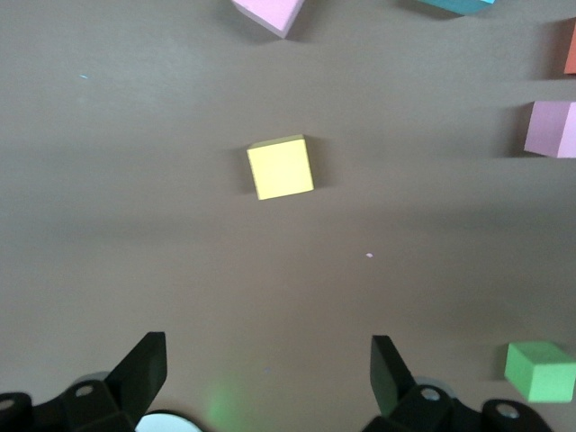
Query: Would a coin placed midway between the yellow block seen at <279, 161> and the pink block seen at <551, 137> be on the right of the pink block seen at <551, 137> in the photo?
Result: no
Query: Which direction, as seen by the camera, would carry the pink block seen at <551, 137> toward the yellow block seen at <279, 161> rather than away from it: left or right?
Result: left
